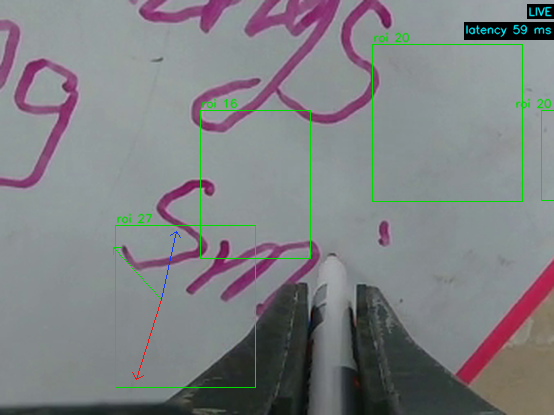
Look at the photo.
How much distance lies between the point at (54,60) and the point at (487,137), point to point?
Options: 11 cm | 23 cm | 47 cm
11 cm
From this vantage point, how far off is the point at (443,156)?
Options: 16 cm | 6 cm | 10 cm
16 cm
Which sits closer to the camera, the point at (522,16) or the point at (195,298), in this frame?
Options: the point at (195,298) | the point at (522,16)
the point at (522,16)
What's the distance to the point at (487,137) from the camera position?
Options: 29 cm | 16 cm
16 cm
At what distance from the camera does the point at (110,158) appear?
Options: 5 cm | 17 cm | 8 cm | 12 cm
17 cm
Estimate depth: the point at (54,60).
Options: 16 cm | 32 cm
16 cm
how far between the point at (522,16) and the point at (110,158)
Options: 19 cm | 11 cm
11 cm
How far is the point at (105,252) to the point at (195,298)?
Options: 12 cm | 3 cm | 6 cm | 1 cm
3 cm
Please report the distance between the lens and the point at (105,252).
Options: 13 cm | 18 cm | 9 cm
18 cm
